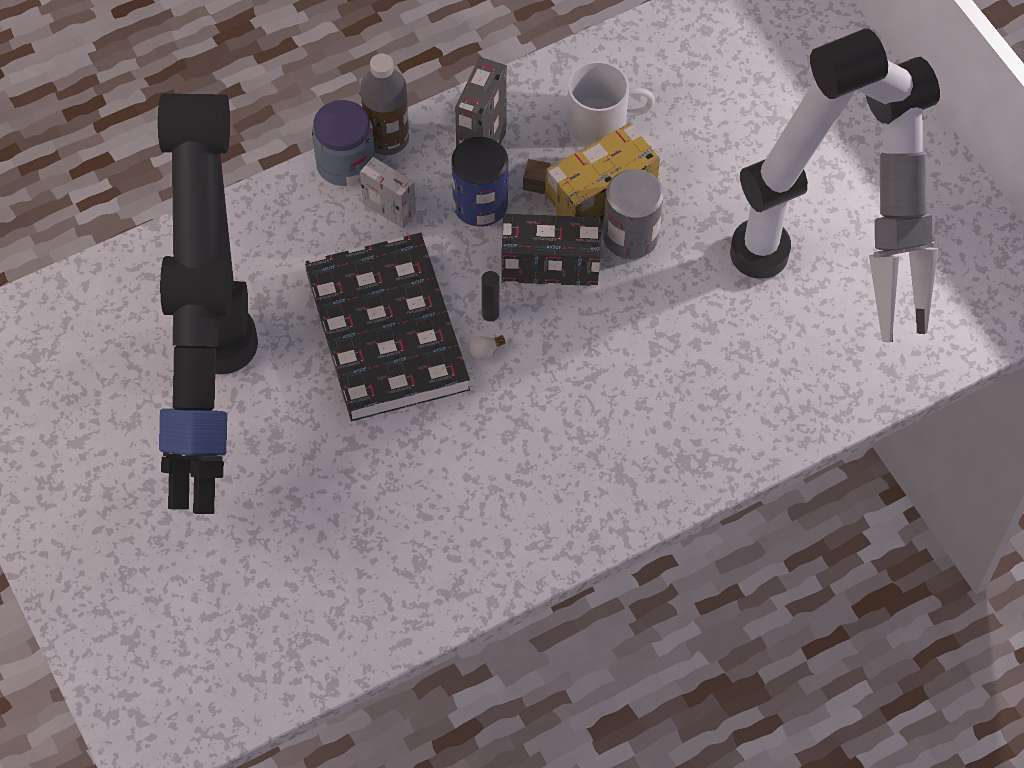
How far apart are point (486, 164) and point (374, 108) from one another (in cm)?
17.4

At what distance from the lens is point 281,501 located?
2784 millimetres

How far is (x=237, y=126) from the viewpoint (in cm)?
413.3

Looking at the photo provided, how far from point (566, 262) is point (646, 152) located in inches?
7.57

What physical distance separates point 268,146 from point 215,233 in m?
1.538

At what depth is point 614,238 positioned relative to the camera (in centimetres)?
292.3

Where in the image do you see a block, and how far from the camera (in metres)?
(535,176), 2.981 metres

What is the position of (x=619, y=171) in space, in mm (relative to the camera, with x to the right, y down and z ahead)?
(141, -279, 2931)

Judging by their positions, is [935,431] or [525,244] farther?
[935,431]

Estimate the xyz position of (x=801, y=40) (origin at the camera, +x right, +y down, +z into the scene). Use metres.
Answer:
(0.405, -0.481, 3.130)

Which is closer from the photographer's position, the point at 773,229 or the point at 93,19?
the point at 773,229

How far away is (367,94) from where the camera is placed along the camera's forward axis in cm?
293.0

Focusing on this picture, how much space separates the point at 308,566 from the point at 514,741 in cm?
93.2

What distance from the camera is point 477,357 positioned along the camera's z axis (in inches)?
112.78

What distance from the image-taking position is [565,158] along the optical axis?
115.76 inches

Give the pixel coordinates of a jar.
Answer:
(342,142)

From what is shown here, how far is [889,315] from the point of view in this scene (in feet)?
8.446

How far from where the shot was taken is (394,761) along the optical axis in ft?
11.652

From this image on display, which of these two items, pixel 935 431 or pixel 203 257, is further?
pixel 935 431
